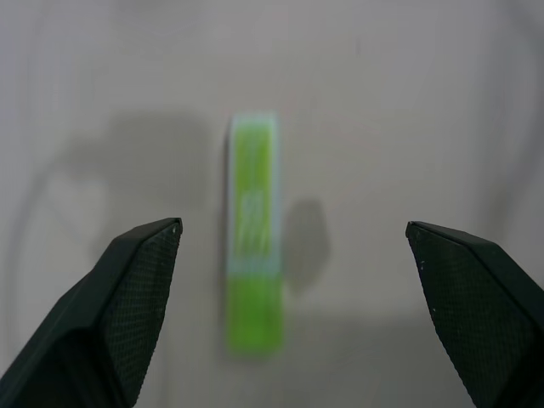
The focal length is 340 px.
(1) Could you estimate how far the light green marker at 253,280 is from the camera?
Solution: 0.158 metres.
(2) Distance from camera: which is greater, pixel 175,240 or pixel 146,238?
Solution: Pixel 175,240.
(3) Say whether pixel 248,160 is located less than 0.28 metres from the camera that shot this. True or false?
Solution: True.
